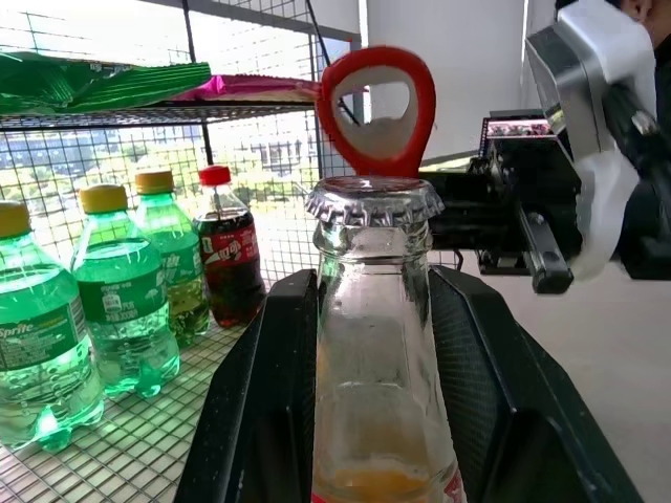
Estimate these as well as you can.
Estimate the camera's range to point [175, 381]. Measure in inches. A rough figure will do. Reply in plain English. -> The estimated depth of point [175, 381] from the camera is 13 inches.
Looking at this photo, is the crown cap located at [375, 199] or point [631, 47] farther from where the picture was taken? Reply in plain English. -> Of the crown cap located at [375, 199] and point [631, 47], the more distant from the viewpoint is point [631, 47].
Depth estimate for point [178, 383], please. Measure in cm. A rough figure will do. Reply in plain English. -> The camera sees point [178, 383] at a depth of 32 centimetres.
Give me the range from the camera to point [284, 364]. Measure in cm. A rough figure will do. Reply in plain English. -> The distance from the camera to point [284, 364] is 7 centimetres.
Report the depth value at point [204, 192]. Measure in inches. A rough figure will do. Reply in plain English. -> The depth of point [204, 192] is 15 inches.
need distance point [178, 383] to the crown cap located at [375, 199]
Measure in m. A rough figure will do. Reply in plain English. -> The segment joining point [178, 383] and the crown cap located at [375, 199] has a length of 0.29 metres.
